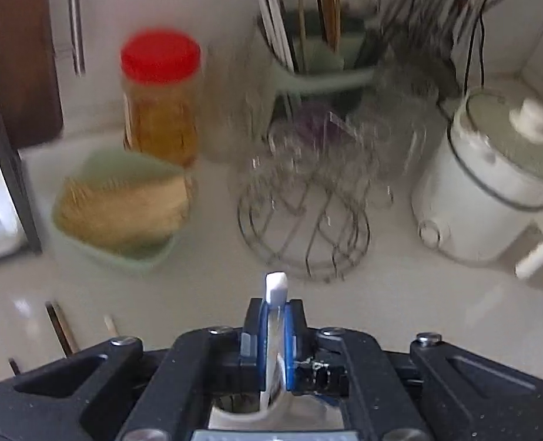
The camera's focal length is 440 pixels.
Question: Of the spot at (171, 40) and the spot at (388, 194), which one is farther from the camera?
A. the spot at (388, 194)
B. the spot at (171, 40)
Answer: A

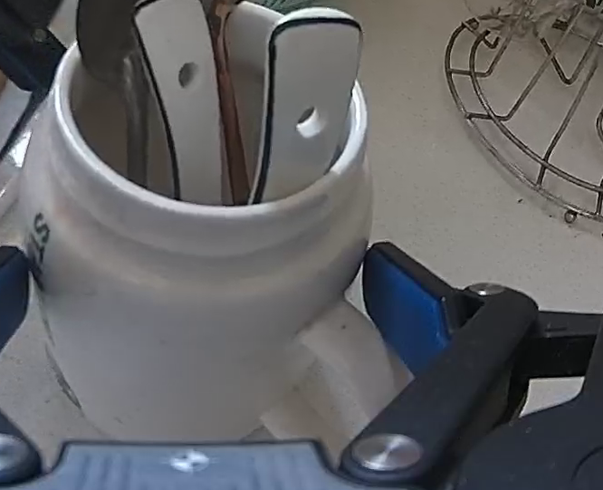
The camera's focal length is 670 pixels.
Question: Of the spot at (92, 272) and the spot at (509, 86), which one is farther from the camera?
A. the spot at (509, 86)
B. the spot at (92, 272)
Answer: A

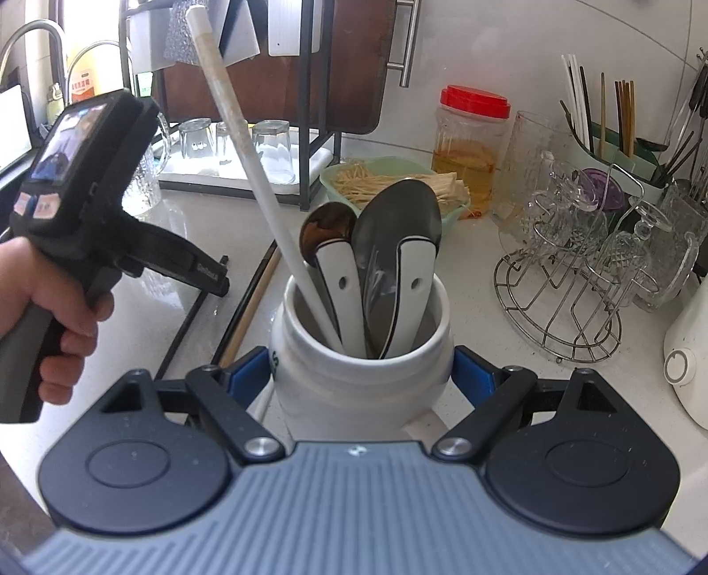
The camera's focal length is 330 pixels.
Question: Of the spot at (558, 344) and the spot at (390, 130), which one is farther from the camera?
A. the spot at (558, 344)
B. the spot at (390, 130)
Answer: B

